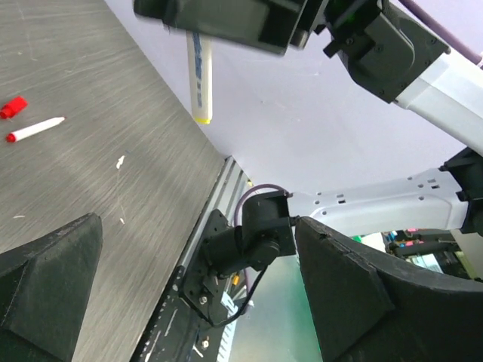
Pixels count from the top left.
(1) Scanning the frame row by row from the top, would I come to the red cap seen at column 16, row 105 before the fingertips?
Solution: Yes.
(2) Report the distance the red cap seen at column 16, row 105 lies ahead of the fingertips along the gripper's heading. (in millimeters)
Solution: 201 mm.
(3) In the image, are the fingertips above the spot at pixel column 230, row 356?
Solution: Yes.
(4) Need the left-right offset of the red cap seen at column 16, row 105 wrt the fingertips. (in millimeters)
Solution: 196 mm left.
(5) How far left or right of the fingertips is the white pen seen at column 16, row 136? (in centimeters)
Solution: 18.8 cm left.
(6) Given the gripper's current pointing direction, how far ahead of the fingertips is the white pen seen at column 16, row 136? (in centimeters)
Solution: 16.6 cm.
